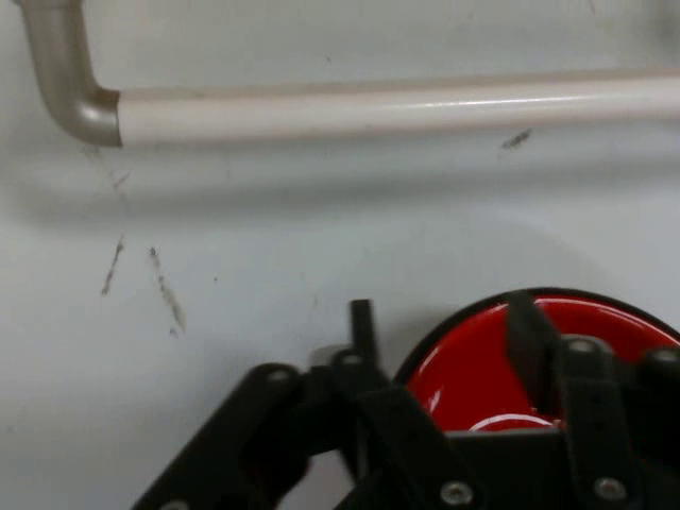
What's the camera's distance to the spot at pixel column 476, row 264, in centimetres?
30.1 cm
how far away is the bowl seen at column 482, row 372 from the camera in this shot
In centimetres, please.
24.7 cm
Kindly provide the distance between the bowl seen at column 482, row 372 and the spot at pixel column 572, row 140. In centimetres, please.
14.7 cm
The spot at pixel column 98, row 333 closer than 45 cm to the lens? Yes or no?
yes
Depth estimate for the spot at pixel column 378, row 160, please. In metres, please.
0.314 m
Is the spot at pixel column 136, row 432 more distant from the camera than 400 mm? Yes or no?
no
